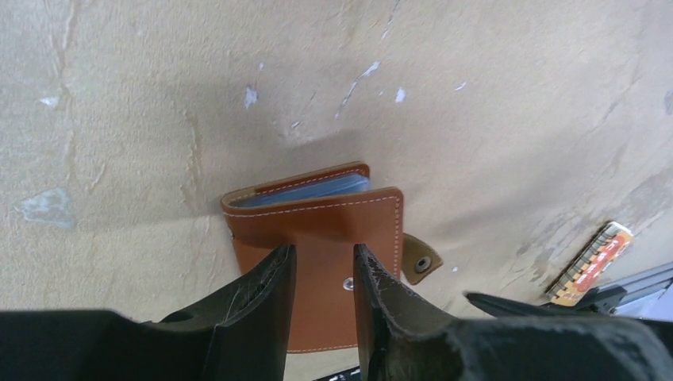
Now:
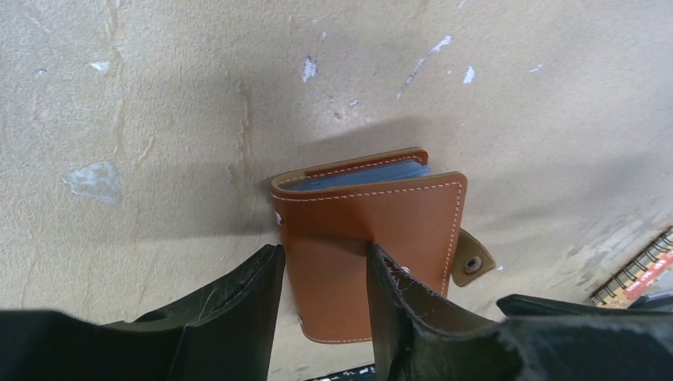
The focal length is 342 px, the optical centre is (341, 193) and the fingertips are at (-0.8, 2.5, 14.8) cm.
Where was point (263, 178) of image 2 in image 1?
[214, 196]
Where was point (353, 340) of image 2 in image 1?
[318, 349]
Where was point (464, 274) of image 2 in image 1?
[415, 273]
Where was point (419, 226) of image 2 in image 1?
[362, 232]
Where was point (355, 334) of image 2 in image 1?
[319, 343]
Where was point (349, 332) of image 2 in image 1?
[313, 340]
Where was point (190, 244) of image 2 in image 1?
[147, 263]
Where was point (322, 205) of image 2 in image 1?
[271, 220]
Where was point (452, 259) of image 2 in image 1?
[400, 263]
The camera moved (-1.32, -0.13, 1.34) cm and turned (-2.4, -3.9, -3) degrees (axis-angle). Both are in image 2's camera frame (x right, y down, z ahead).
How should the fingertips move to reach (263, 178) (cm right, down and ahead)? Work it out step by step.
In image 1: (214, 196)
Lens distortion: small
With the camera's turn undone = (214, 196) rotated by (2.4, 3.9, 3) degrees = (240, 176)
Disparity in x = 240 - 263 = -23 px
Pixels from centre = 240 - 341 = -101 px
Depth = (focal length · move right - pixels from centre · move ahead) / disparity = (342 · (-1.32) - (-101) · 1.34) / (-23) = (-451.44 - (-135.34)) / (-23) = -316.1 / (-23) = 13.7 cm
Right of the camera = (x - centre x) · depth / focal length = (263 - 341) · 13.7 / 342 = -3.1 cm
Down from the camera = (y - centre y) · depth / focal length = (178 - 193) · 13.7 / 342 = -0.6 cm
Offset = (right, down, depth) - fingertips = (-3.1, -0.6, 13.7) - (-0.8, 2.5, 14.8) = (-2.3, -3.1, -1.1) cm
Between the fingers? no
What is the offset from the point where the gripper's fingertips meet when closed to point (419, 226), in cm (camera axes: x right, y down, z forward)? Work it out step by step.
In image 1: (362, 232)
Lens distortion: small
With the camera's turn undone = (362, 232) rotated by (2.4, 3.9, 3) degrees = (384, 219)
Disparity in x = 384 - 419 = -35 px
Pixels from centre = 384 - 341 = 43 px
Depth = (focal length · move right - pixels from centre · move ahead) / disparity = (342 · (-1.32) - 43 · 1.34) / (-35) = (-451.44 - 57.62) / (-35) = -509.06 / (-35) = 14.5 cm
Right of the camera = (x - centre x) · depth / focal length = (419 - 341) · 14.5 / 342 = 3.3 cm
Down from the camera = (y - centre y) · depth / focal length = (226 - 193) · 14.5 / 342 = 1.4 cm
Offset = (right, down, depth) - fingertips = (3.3, 1.4, 14.5) - (-0.8, 2.5, 14.8) = (4.1, -1.1, -0.3) cm
Between the fingers? maybe
